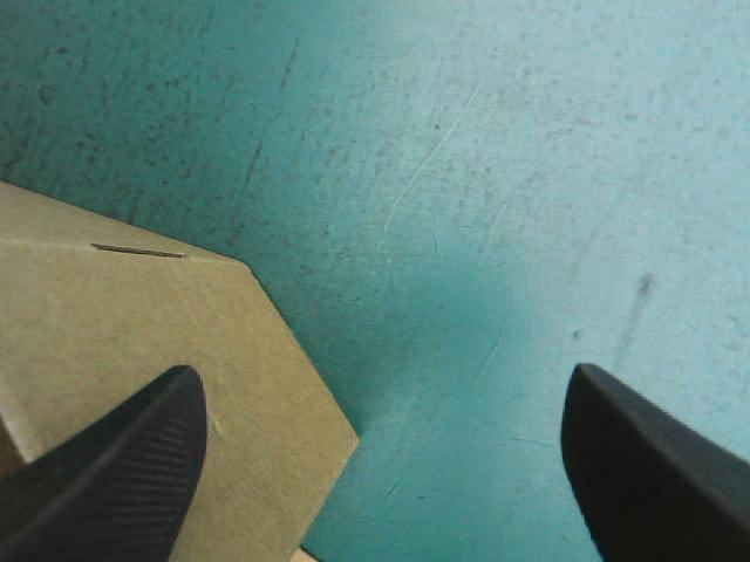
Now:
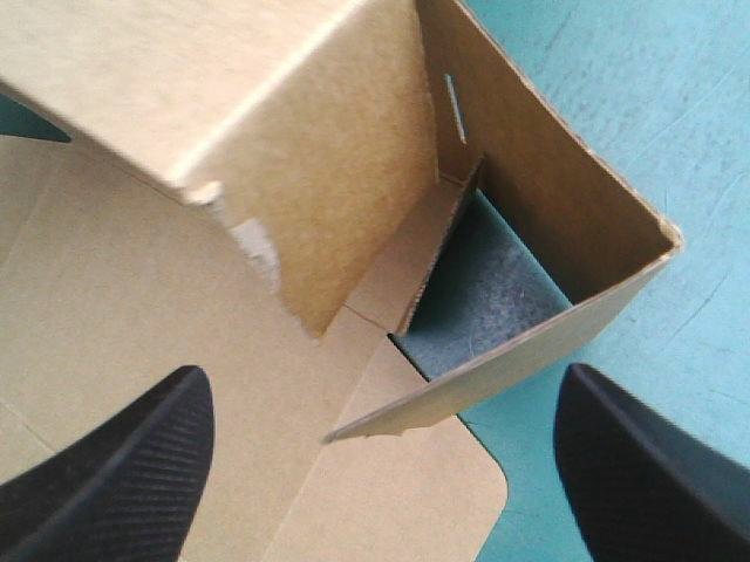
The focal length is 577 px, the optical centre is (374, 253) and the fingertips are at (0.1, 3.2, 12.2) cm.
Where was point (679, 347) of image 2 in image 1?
[475, 400]
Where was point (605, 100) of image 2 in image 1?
[355, 138]
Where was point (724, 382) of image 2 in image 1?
[525, 427]
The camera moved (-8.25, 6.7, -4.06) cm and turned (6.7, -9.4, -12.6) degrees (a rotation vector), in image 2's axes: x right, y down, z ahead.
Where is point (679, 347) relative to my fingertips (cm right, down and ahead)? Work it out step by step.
Same point in image 1: (475, 400)
Lens distortion: small
Without the rotation = (475, 400) rotated by (-6.7, 9.4, 12.6) degrees = (536, 513)
Shift in y = 513 − 347 = 166 px
Pixels from centre = 513 − 253 = 260 px
Depth = (focal length × move down − pixels from centre × move ahead) ÷ shift = (577 × 6.7 − 260 × (-4.06)) ÷ 166 = (3865.9 − (-1055.6)) ÷ 166 = 4921.5 ÷ 166 = 29.6 cm
Right of the camera ≈ 15.4 cm
Down from the camera ≈ 4.8 cm
From the fingertips = (right, down, depth) − fingertips = (15.4, 4.8, 29.6) − (0.1, 3.2, 12.2) = (15.3, 1.6, 17.4) cm
Between the fingers? no
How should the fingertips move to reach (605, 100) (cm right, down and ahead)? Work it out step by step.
Same point in image 1: (355, 138)
Lens distortion: small
Without the rotation = (355, 138) rotated by (-6.7, 9.4, 12.6) degrees = (467, 215)
Shift in x = 467 − 605 = -138 px
Pixels from centre = 467 − 374 = 93 px
Depth = (focal length × move right − pixels from centre × move ahead) ÷ shift = (577 × (-8.25) − 93 × (-4.06)) ÷ (-138) = (-4760.25 − (-377.58)) ÷ (-138) = -4382.67 ÷ (-138) = 31.8 cm
Right of the camera = (x − centre x) × depth ÷ focal length = (605 − 374) × 31.8 ÷ 577 = 12.7 cm
Down from the camera = (y − centre y) × depth ÷ focal length = (100 − 253) × 31.8 ÷ 577 = -8.4 cm
From the fingertips = (right, down, depth) − fingertips = (12.7, -8.4, 31.8) − (0.1, 3.2, 12.2) = (12.6, -11.6, 19.6) cm
Between the fingers? no
